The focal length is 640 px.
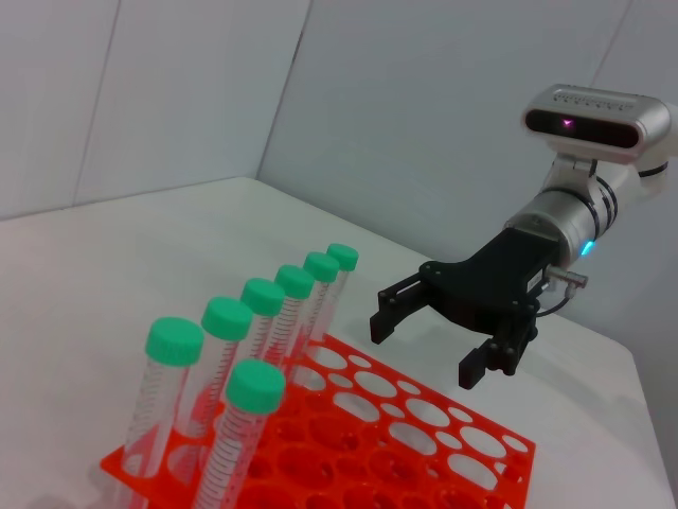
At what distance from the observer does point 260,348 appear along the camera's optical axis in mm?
324

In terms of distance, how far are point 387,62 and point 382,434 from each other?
646mm

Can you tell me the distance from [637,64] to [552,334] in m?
0.345

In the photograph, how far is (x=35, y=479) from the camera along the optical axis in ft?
1.009

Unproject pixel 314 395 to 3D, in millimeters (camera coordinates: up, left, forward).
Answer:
(-78, 10, 365)

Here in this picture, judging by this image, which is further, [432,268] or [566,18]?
[566,18]

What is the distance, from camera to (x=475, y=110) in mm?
862

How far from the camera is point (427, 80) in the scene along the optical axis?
0.873 m

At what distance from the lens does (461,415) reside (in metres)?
0.425

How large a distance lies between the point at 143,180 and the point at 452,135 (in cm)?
41.6

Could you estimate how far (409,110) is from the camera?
889mm

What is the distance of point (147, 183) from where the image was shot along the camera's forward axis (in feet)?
2.346

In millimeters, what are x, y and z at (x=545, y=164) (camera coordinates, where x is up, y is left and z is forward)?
(121, -278, 850)

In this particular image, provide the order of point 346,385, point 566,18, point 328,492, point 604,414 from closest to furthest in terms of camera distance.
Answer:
point 328,492, point 346,385, point 604,414, point 566,18

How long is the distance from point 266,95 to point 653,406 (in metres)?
0.670

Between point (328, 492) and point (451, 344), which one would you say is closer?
point (328, 492)

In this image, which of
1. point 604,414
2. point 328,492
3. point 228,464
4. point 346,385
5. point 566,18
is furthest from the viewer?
point 566,18

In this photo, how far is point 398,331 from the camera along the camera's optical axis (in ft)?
2.079

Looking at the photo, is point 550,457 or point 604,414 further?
point 604,414

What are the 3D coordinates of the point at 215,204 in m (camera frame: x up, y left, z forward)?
(0.065, 0.142, 0.785)

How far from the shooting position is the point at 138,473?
0.259 meters

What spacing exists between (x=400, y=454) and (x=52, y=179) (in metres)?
0.407

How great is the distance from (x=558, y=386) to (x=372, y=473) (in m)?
0.392
